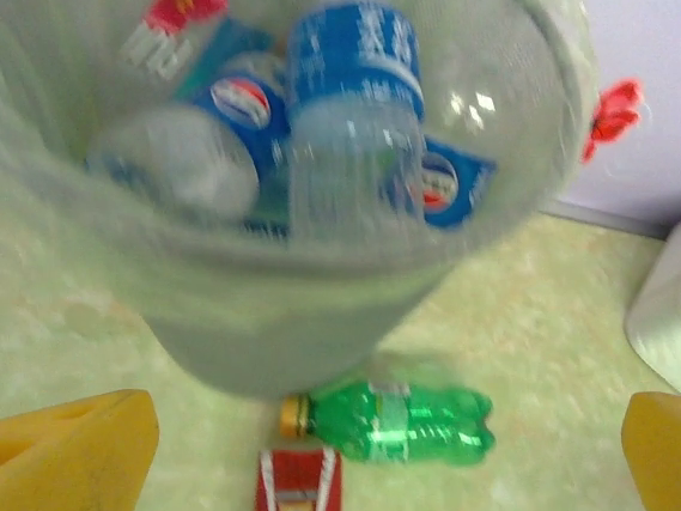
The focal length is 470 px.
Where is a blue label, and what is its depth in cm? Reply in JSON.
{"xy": [354, 47], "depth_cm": 19.5}
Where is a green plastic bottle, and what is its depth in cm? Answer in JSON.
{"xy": [376, 424], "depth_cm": 33.9}
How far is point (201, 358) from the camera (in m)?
0.298
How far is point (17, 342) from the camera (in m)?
0.359
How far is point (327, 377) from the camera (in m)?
0.363
